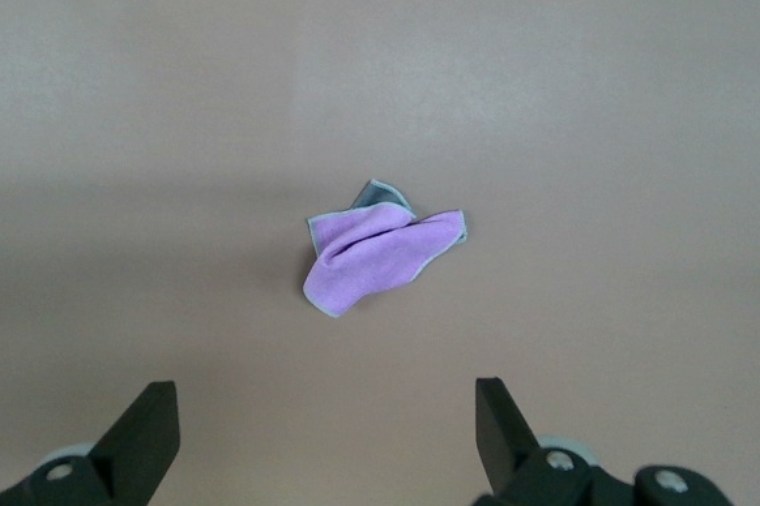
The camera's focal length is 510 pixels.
I need to center on the towel near <375, 245>. Shift left or right?
right
distance camera the towel near <375, 245>
[millimetres] No need to be exact.
582
